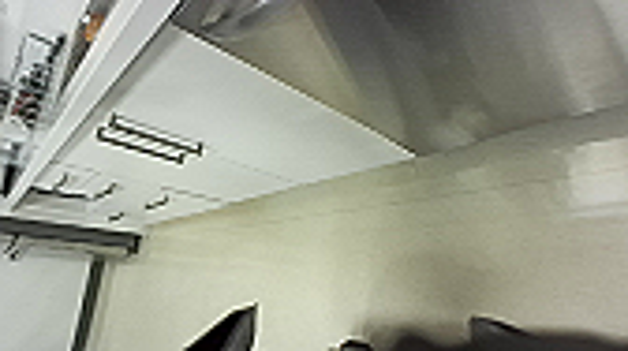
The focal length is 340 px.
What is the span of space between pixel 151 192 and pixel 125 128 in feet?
2.42

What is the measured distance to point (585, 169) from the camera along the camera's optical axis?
764 millimetres

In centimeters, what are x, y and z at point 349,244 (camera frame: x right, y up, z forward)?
(12.5, -24.0, 116.8)

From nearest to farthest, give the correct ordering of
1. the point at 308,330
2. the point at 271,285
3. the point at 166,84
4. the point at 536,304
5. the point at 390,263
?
1. the point at 166,84
2. the point at 536,304
3. the point at 390,263
4. the point at 308,330
5. the point at 271,285

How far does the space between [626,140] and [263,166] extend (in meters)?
0.91

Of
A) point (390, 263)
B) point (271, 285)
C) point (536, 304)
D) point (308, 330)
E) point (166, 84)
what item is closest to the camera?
point (166, 84)

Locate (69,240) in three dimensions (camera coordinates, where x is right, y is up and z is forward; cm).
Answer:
(-163.9, -44.2, 226.3)

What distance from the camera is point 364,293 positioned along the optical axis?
1076 mm

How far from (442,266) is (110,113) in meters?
0.93

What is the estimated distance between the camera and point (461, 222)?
919mm

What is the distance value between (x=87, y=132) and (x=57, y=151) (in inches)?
7.80

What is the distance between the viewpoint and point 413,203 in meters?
1.04

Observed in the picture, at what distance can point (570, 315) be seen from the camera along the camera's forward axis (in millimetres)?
724

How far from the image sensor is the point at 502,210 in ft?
2.81

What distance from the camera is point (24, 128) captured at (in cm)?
139.7

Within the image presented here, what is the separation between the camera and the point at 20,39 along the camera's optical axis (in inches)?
58.57

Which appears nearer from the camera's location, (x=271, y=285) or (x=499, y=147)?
(x=499, y=147)

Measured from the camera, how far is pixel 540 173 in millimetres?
821

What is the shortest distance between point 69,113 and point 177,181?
1.853ft

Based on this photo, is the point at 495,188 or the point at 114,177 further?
the point at 114,177

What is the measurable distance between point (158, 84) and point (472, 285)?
34.31 inches

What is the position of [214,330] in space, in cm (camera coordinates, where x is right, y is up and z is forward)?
(-3.7, -5.8, 12.7)

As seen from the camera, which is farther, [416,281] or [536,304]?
[416,281]
